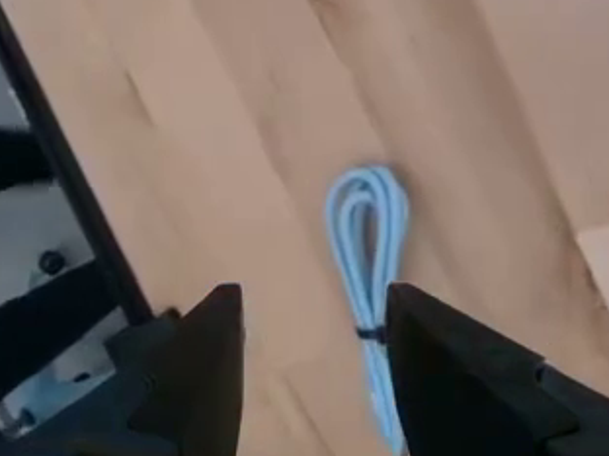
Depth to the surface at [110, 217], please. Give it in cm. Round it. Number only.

31

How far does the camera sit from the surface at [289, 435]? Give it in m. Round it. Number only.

0.30

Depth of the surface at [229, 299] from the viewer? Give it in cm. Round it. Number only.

10

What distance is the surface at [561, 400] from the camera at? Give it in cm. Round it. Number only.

7

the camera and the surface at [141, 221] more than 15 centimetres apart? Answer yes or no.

yes

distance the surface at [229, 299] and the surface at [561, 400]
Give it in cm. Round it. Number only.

5

